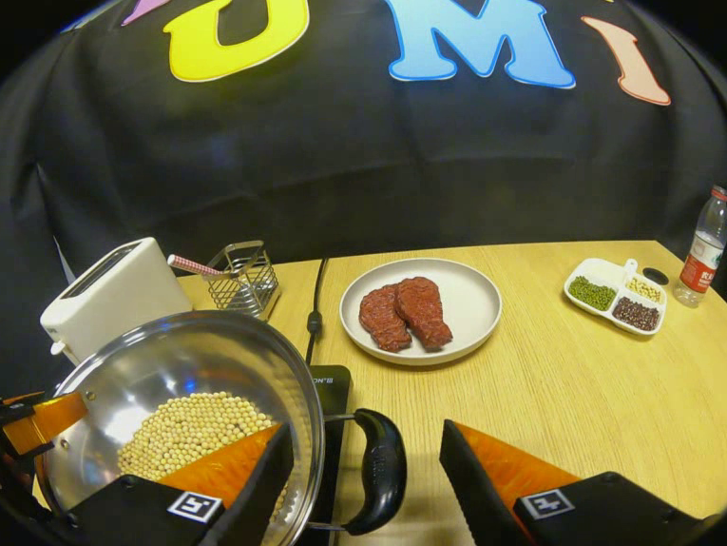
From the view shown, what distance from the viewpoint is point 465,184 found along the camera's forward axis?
0.512 metres

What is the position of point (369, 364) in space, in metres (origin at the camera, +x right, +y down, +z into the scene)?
(0.006, 0.117, 0.328)

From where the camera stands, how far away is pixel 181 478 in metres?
0.072

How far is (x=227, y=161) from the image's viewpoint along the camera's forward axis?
0.500 meters

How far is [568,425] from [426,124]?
0.525 metres

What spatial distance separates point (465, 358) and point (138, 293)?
41.9cm

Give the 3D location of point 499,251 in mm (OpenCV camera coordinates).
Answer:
(246, -48, 514)

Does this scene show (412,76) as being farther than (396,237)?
No

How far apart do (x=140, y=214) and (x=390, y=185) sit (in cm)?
55.5

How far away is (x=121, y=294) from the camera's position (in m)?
0.288

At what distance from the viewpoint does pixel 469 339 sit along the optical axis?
330 mm

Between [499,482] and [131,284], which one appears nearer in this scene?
[499,482]

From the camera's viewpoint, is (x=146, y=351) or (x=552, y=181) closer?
(x=146, y=351)

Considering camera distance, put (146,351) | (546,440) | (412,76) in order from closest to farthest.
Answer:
1. (546,440)
2. (146,351)
3. (412,76)

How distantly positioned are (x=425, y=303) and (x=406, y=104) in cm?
37.8

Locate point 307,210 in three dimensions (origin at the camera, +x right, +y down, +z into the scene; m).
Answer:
(-0.105, -0.134, 0.558)

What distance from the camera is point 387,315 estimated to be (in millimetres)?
368

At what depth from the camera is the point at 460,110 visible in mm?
440

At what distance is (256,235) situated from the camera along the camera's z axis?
58.7cm

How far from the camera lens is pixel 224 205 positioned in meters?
0.551

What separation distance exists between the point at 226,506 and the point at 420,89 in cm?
58.7

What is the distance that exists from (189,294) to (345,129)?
444 mm

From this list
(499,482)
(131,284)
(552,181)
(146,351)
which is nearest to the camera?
(499,482)
